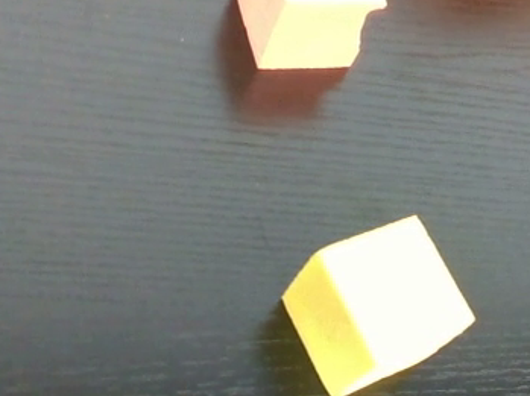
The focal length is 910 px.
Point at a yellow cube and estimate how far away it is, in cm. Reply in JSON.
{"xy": [374, 304], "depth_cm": 25.4}
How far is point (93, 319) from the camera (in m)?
0.262
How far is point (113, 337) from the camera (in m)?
0.261
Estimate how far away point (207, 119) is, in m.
0.305
